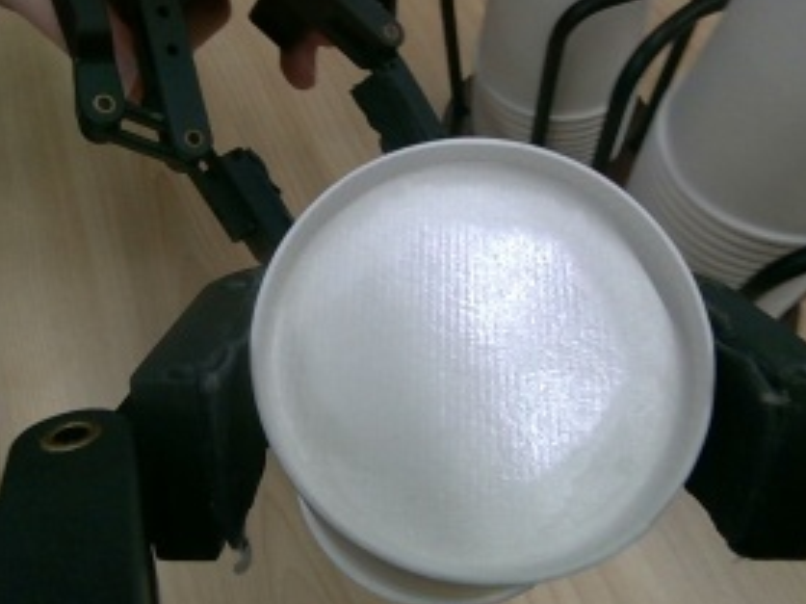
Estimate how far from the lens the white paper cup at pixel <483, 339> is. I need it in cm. 7.9 cm.
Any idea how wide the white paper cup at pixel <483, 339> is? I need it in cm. 5.5 cm.
